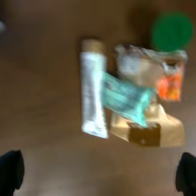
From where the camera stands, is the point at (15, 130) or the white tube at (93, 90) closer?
the white tube at (93, 90)
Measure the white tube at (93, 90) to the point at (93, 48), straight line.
8.6 cm
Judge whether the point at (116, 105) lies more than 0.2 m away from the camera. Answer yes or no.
yes
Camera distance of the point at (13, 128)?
48.6 cm
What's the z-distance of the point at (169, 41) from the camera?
30.2 cm
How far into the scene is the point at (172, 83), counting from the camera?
36.4 cm
